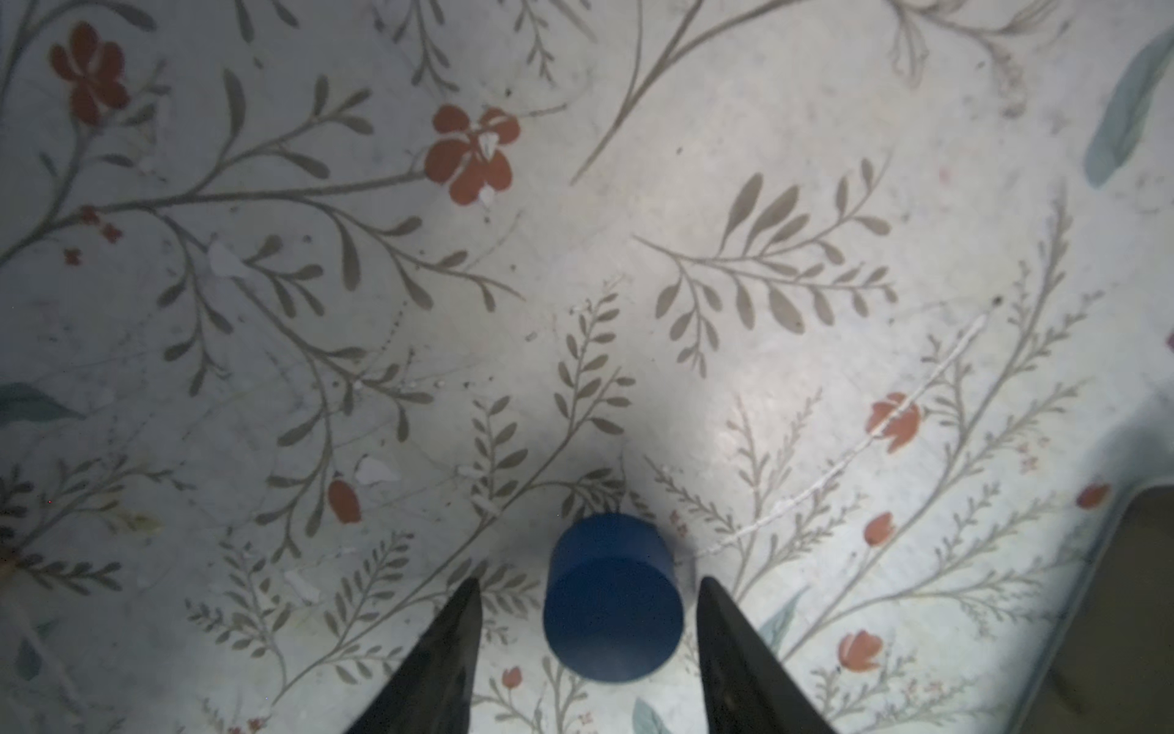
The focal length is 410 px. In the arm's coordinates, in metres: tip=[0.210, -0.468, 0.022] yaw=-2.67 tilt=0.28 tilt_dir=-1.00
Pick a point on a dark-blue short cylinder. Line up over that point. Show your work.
Dark-blue short cylinder: pixel (613, 610)
Going straight down, the gripper lands at: (584, 606)
Gap right in the image ~ 0.006 m
Gap up in the image ~ 0.006 m
Image right, in the arm's axes = (cos(yaw), sin(yaw)) = (cos(-2.67), sin(-2.67)) = (-0.891, -0.454)
Image up, in the arm's axes = (-sin(yaw), cos(yaw)) = (0.454, -0.891)
Move = gap right * image right + gap up * image up = 0.006 * (-0.891, -0.454) + 0.006 * (0.454, -0.891) = (-0.003, -0.008) m
New position = tip + move = (0.210, -0.468) + (-0.003, -0.008) = (0.207, -0.476) m
Distance to move = sqrt((-0.003)**2 + (-0.008)**2) = 0.009 m
Already lined up (within 0.02 m)? 0.009 < 0.02, so yes
